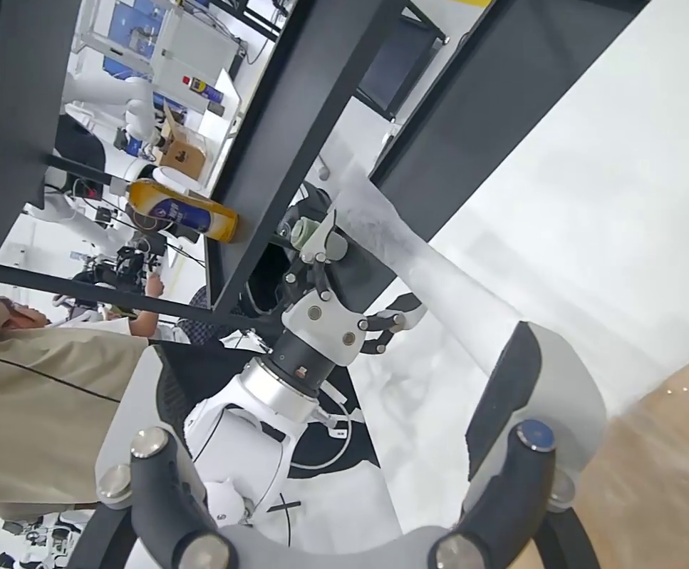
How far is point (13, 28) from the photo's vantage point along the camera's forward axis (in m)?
0.338

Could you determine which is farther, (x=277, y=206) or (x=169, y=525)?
(x=277, y=206)

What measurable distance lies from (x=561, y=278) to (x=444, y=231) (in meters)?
0.152

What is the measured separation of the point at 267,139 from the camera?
0.626 m

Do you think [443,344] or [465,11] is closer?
[443,344]

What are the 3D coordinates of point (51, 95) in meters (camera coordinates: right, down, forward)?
(-0.465, -0.299, 0.549)

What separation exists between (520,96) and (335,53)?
36.5 cm

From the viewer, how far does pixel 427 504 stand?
13.40 inches

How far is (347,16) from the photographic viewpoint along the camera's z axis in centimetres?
47.0

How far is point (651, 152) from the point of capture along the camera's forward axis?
0.265m

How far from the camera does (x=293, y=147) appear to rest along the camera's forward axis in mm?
505

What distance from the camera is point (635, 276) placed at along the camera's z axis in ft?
0.828

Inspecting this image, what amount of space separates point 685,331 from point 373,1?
1.511ft

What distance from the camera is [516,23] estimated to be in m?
0.670

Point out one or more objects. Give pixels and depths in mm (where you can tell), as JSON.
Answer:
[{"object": "strip", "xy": [417, 257]}, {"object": "yellow-and-blue bottle", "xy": [185, 209], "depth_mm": 595}]

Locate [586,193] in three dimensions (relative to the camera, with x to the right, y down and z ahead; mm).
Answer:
(214, -79, 299)

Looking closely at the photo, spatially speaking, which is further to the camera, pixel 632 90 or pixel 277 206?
pixel 277 206

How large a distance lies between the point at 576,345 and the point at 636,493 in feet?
0.362
